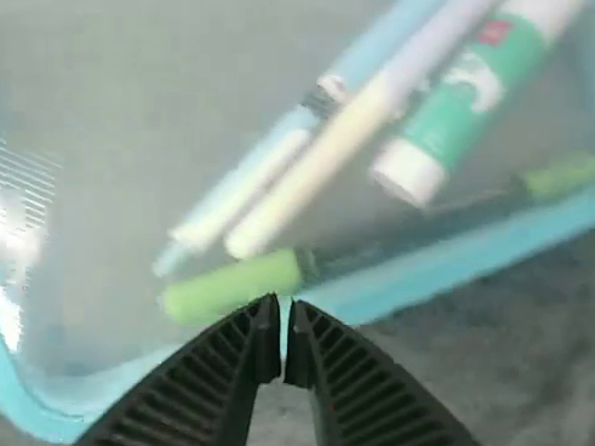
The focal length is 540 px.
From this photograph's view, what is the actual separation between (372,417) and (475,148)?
0.11 meters

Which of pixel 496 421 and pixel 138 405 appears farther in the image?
pixel 496 421

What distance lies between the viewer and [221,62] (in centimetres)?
17.8

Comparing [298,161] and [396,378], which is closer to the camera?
[396,378]

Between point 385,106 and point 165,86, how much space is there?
7.1 centimetres

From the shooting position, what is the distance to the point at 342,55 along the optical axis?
17.7 centimetres

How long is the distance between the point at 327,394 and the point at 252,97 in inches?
4.26

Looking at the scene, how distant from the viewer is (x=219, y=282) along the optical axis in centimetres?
17.6

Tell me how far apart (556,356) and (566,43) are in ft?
0.34

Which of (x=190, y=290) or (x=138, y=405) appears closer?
(x=138, y=405)

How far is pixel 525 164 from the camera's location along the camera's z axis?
0.581ft

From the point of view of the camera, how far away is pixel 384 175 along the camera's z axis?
0.569ft

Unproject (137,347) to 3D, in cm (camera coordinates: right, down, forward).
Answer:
(-5.0, 3.9, 17.6)

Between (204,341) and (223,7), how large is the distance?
4.46 inches

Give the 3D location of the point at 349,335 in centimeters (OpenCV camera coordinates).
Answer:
(1.1, 2.4, 11.6)

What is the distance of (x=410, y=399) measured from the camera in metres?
0.10

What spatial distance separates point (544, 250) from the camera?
0.578 feet

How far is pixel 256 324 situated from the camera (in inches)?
4.76

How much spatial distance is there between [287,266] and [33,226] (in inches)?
3.16

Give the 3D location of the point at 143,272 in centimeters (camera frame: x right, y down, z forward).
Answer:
(-4.9, 1.6, 17.6)

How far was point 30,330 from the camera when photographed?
0.575ft
